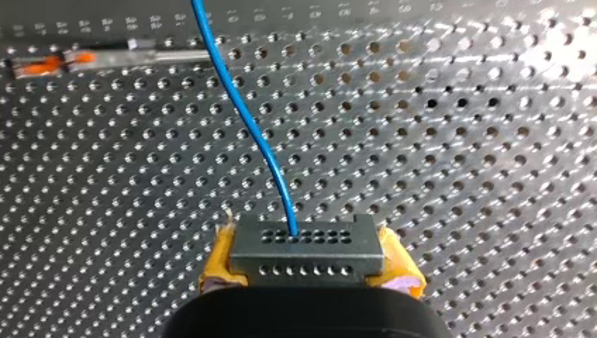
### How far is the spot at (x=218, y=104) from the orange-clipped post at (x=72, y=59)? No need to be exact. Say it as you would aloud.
One hundred sixty-five millimetres

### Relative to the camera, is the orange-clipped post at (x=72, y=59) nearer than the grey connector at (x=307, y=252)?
No

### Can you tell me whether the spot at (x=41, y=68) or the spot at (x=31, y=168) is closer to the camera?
The spot at (x=41, y=68)

